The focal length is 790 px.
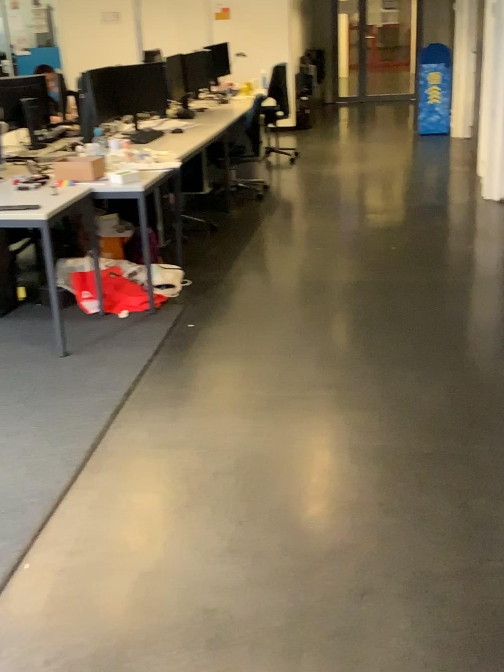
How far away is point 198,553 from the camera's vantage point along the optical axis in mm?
2475

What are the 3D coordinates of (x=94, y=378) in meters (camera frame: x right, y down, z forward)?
(-0.73, 0.19, 3.65)

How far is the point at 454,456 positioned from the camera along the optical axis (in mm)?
2899

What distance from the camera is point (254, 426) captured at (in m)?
3.18

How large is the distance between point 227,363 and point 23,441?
103 cm

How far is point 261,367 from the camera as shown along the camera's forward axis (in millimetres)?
3672

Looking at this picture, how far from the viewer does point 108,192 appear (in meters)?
4.14

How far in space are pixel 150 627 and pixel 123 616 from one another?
0.29 ft

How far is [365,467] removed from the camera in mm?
2859

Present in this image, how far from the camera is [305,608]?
224cm

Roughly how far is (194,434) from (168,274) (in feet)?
5.81

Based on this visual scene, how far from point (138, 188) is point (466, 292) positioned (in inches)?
75.0

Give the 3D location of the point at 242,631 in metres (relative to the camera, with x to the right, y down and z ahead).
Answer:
(-0.03, 0.78, 2.17)

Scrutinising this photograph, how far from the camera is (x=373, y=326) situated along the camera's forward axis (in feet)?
13.3

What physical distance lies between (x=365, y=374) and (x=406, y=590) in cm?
138

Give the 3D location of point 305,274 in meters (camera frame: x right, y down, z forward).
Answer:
(0.33, -0.38, 4.86)

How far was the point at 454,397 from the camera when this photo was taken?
3.32 metres
